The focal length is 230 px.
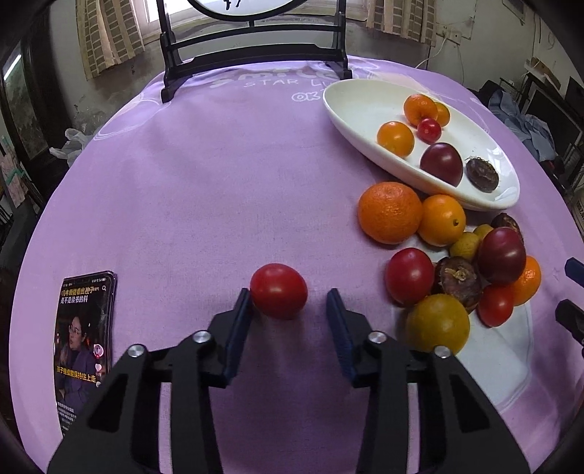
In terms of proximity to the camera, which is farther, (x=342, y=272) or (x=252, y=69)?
(x=252, y=69)

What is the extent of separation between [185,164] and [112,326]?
0.515 ft

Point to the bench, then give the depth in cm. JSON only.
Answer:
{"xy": [219, 175], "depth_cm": 18.1}

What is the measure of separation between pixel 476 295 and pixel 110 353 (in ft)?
0.789

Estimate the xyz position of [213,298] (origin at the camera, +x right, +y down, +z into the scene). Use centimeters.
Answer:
(-4.5, 3.5, 12.6)

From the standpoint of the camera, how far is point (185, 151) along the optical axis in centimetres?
20.3

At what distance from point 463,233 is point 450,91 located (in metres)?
0.483

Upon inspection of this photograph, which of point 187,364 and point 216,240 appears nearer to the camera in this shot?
point 187,364

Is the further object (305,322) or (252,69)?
(252,69)

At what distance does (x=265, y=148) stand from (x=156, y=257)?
136 millimetres

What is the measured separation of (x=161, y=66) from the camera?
27.54 inches

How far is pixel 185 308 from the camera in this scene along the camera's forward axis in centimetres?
12.2

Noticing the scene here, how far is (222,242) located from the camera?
14.6cm

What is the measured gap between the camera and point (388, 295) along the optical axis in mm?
126

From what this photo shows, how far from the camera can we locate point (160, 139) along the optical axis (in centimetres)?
21.9

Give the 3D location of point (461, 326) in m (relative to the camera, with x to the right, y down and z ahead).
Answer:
(0.086, 0.043, 0.081)

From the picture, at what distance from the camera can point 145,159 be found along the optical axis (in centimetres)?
20.0

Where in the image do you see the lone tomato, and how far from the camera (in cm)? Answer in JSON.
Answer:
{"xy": [278, 291], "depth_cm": 10.6}

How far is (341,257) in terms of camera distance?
0.460 feet

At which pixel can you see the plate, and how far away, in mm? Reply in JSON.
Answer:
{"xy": [350, 109], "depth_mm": 231}
